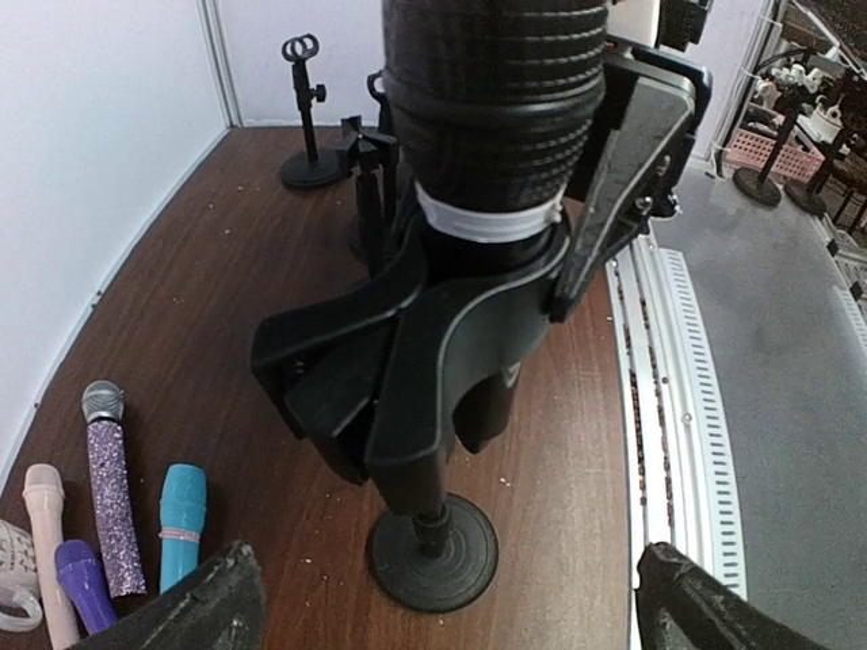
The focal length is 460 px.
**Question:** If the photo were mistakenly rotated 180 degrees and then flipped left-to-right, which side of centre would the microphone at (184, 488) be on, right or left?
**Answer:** Left.

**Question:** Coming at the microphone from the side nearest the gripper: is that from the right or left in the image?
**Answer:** Right.

